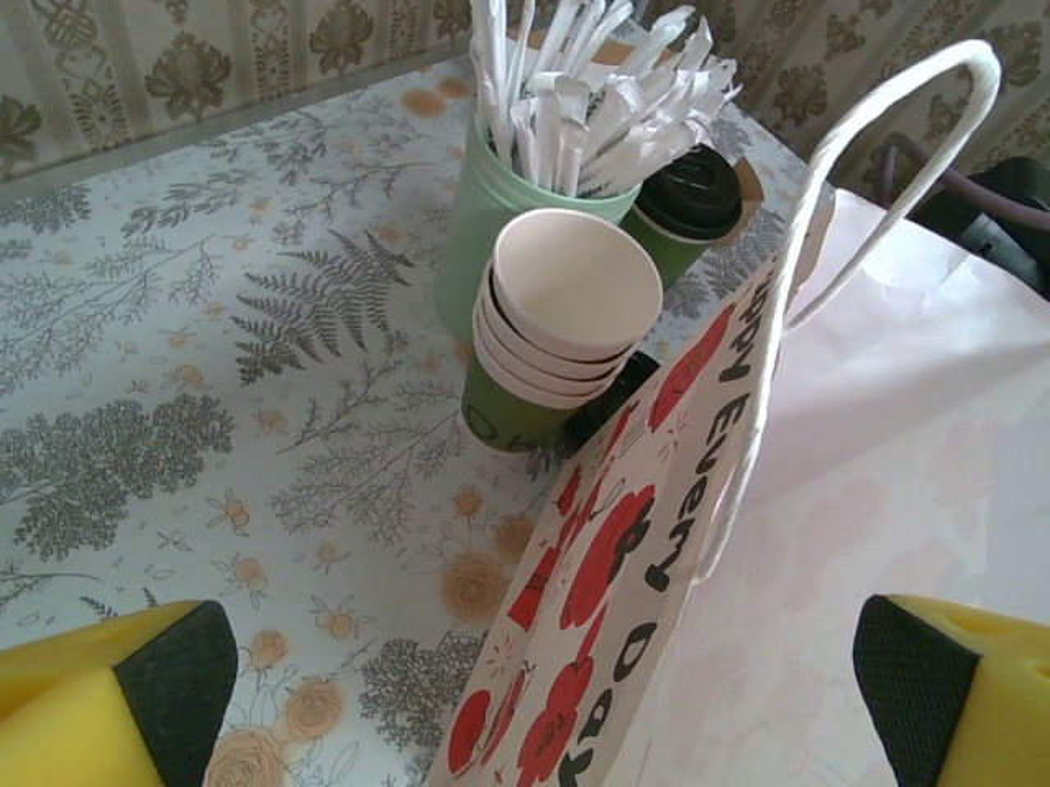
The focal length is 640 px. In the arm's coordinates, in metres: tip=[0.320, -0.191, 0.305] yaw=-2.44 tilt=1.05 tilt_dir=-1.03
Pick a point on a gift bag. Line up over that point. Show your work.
Gift bag: pixel (632, 528)
Where the gripper would land: (392, 753)
Offset right in the image ~ 0.053 m
Offset up in the image ~ 0.051 m
Image right, in the arm's axes = (cos(yaw), sin(yaw)) = (cos(-2.44), sin(-2.44)) = (-0.764, -0.645)
Image up, in the arm's axes = (-sin(yaw), cos(yaw)) = (0.645, -0.764)
Move = offset right * image right + offset up * image up = 0.053 * (-0.764, -0.645) + 0.051 * (0.645, -0.764) = (-0.008, -0.073) m
New position = tip + move = (0.320, -0.191) + (-0.008, -0.073) = (0.312, -0.264) m
Distance to move = sqrt((-0.008)**2 + (-0.073)**2) = 0.073 m
Lined up before the move (within 0.02 m)? 0.073 >= 0.02, so no
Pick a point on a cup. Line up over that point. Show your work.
Cup: pixel (578, 287)
Where the gripper would land: (392, 753)
Offset right in the image ~ 0.072 m
Offset up in the image ~ 0.230 m
Image right, in the arm's axes = (cos(yaw), sin(yaw)) = (cos(-2.44), sin(-2.44)) = (-0.764, -0.645)
Image up, in the arm's axes = (-sin(yaw), cos(yaw)) = (0.645, -0.764)
Move = offset right * image right + offset up * image up = 0.072 * (-0.764, -0.645) + 0.230 * (0.645, -0.764) = (0.093, -0.222) m
New position = tip + move = (0.320, -0.191) + (0.093, -0.222) = (0.413, -0.413) m
Distance to move = sqrt(0.093**2 + (-0.222)**2) = 0.241 m
Lined up before the move (within 0.02 m)? 0.241 >= 0.02, so no
